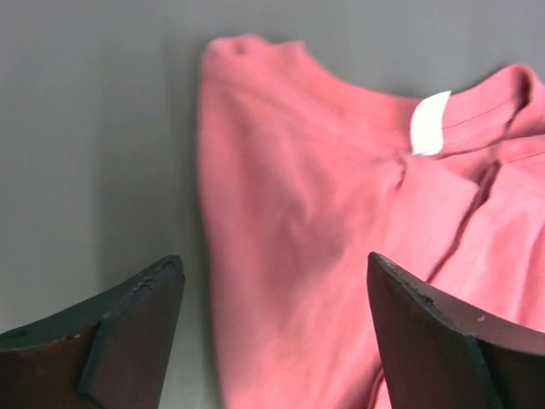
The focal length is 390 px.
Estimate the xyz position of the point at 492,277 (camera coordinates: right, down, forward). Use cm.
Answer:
(11.9, 4.0, 20.7)

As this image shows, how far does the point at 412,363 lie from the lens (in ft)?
0.321

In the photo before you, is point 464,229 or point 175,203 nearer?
point 175,203

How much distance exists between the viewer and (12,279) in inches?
4.89

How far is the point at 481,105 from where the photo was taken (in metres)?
0.222

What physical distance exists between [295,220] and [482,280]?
0.117m

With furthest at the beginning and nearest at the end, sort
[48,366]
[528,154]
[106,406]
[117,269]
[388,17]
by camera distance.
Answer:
[528,154], [388,17], [117,269], [106,406], [48,366]

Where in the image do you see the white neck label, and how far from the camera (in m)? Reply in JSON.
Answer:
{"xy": [430, 123], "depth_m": 0.196}

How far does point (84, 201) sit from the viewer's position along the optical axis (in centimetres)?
13.4

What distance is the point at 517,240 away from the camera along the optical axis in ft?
0.709

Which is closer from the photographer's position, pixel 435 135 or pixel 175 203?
pixel 175 203

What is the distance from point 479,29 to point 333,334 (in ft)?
0.643

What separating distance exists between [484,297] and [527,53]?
0.162 metres

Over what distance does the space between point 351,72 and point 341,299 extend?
0.350 feet

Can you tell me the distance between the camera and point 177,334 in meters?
0.149

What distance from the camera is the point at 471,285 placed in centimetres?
20.2

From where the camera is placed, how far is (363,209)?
17.6 centimetres

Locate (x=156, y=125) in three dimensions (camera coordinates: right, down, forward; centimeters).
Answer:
(-4.4, -3.0, 14.5)
